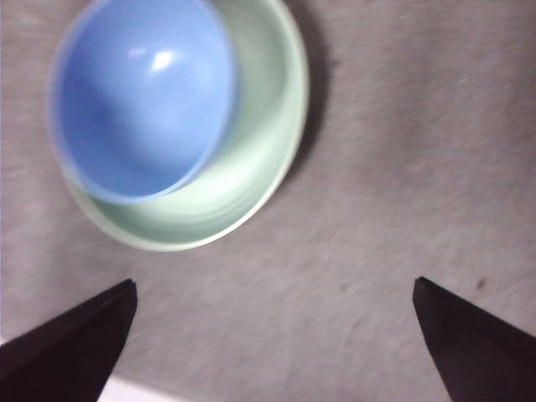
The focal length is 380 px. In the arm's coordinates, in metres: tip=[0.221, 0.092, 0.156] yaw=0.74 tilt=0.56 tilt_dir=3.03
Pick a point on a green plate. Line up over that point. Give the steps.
Green plate: at (268, 141)
Going straight down, the gripper lands at: (354, 252)
Error right in the picture: about -0.057 m
Error up in the picture: about 0.075 m
Picture right, in the arm's axes = (cos(yaw), sin(yaw)) = (cos(0.74), sin(0.74)) = (0.738, 0.674)
Picture up, in the arm's axes = (-sin(yaw), cos(yaw)) = (-0.674, 0.738)
Move = error right * picture right + error up * picture up = -0.057 * (0.738, 0.674) + 0.075 * (-0.674, 0.738) = (-0.093, 0.017) m
Goal = tip + move = (0.221, 0.092) + (-0.093, 0.017) = (0.128, 0.109) m
Distance to move = sqrt((-0.093)^2 + 0.017^2) = 0.095 m
Already lined up (within 0.02 m)? 0.095 >= 0.02, so no
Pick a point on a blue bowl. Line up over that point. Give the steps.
Blue bowl: at (138, 96)
Going straight down, the gripper lands at: (354, 252)
Error right in the picture: about -0.165 m
Error up in the picture: about 0.116 m
Picture right, in the arm's axes = (cos(yaw), sin(yaw)) = (cos(0.74), sin(0.74)) = (0.738, 0.674)
Picture up, in the arm's axes = (-sin(yaw), cos(yaw)) = (-0.674, 0.738)
Move = error right * picture right + error up * picture up = -0.165 * (0.738, 0.674) + 0.116 * (-0.674, 0.738) = (-0.200, -0.026) m
Goal = tip + move = (0.221, 0.092) + (-0.200, -0.026) = (0.021, 0.066) m
Distance to move = sqrt((-0.200)^2 + (-0.026)^2) = 0.202 m
Already lined up (within 0.02 m)? 0.202 >= 0.02, so no
